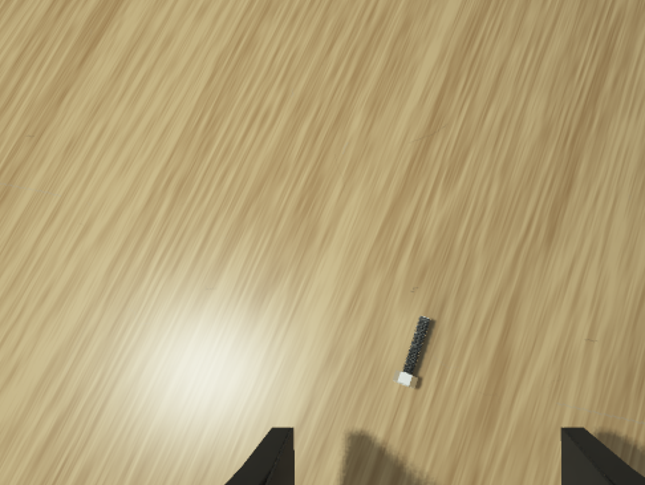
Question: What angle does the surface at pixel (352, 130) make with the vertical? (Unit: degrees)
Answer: roughly 90 degrees

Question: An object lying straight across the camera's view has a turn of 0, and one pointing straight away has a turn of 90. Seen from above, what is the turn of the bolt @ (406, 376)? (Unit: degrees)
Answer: roughly 69 degrees

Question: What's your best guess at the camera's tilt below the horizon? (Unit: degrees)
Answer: roughly 71 degrees

